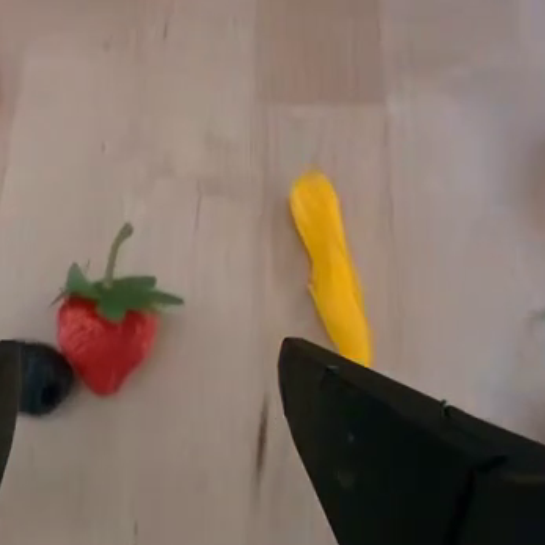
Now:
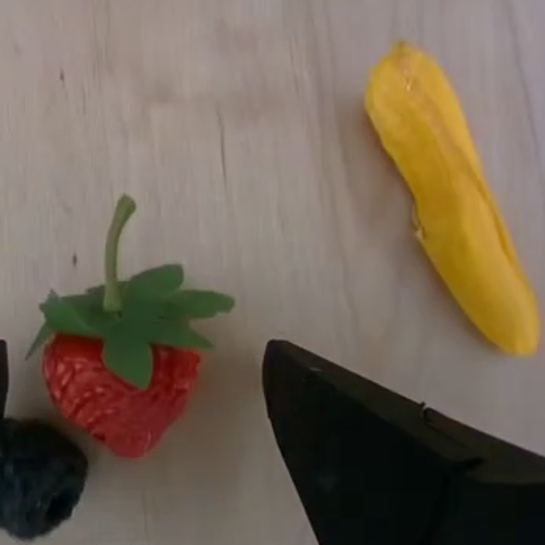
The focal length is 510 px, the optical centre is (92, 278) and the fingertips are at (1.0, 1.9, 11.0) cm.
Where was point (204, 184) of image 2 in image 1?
[181, 231]
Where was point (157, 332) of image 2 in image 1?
[133, 303]
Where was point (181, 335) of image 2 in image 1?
[147, 309]
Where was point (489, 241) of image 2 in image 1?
[348, 293]
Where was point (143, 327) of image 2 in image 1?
[124, 299]
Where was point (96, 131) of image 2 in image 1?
[118, 187]
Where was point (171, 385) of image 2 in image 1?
[134, 340]
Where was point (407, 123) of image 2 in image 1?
[310, 215]
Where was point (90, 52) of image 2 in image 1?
[124, 136]
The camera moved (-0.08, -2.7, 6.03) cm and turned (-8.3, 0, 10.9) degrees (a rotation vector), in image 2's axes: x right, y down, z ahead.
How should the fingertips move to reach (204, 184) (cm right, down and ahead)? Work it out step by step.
In image 1: (181, 231)
Lens distortion: small
Without the rotation = (181, 231) rotated by (8.3, 0, -10.9) degrees = (165, 139)
Shift in y = 139 − 184 = -45 px
Pixels from centre = 139 − 278 = -139 px
Depth = (focal length × move down − pixels from centre × move ahead) / shift = (510 × (-2.7) − (-139) × 6.03) / (-45) = (-1377 − (-838.17)) / (-45) = -538.83 / (-45) = 12.0 cm
Right of the camera = (x − centre x) × depth / focal length = (204 − 92) × 12.0 / 510 = 2.6 cm
Down from the camera = (y − centre y) × depth / focal length = (184 − 278) × 12.0 / 510 = -2.2 cm
From the fingertips = (right, down, depth) − fingertips = (2.6, -2.2, 12.0) − (1.0, 1.9, 11.0) = (1.6, -4.1, 1.0) cm
Is that point where the fingertips would close? no
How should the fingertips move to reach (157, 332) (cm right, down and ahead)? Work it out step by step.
In image 1: (133, 303)
Lens distortion: small
Without the rotation = (133, 303) rotated by (8.3, 0, -10.9) degrees = (130, 221)
Shift in y = 221 − 332 = -111 px
Pixels from centre = 221 − 278 = -57 px
Depth = (focal length × move down − pixels from centre × move ahead) / shift = (510 × (-2.7) − (-57) × 6.03) / (-111) = (-1377 − (-343.71)) / (-111) = -1033.29 / (-111) = 9.3 cm
Right of the camera = (x − centre x) × depth / focal length = (157 − 92) × 9.3 / 510 = 1.2 cm
Down from the camera = (y − centre y) × depth / focal length = (332 − 278) × 9.3 / 510 = 1.0 cm
From the fingertips = (right, down, depth) − fingertips = (1.2, 1.0, 9.3) − (1.0, 1.9, 11.0) = (0.2, -0.9, -1.7) cm
Is that point where the fingertips would close? maybe
